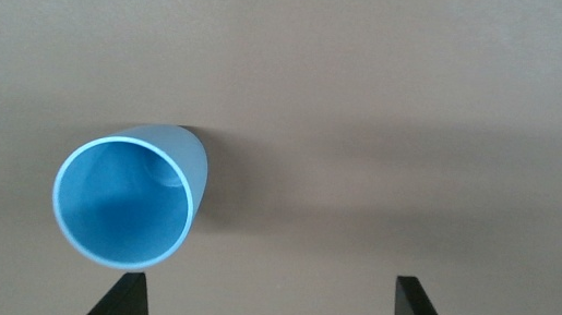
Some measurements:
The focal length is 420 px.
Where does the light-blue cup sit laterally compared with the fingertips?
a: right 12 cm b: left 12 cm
b
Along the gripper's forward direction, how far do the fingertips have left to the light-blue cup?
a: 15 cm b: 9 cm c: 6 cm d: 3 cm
a
